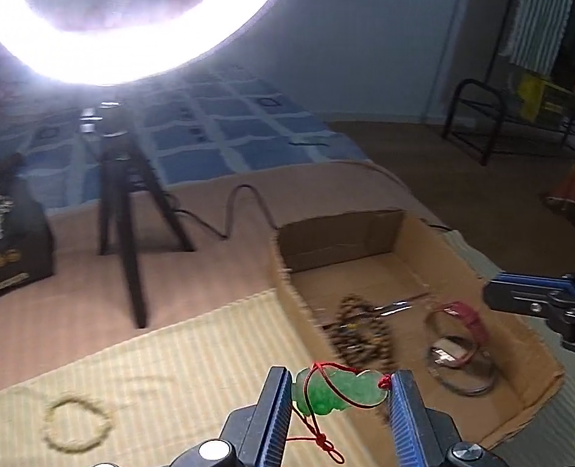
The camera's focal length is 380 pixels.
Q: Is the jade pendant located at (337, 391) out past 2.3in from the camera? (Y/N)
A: Y.
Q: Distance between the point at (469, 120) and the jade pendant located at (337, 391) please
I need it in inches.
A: Approximately 94.2in.
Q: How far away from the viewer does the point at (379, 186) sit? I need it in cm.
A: Approximately 59.0cm.
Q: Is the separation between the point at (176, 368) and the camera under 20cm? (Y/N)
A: N.
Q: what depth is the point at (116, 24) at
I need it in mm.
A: Approximately 229mm.
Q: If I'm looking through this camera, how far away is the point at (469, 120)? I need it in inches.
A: Approximately 82.0in.
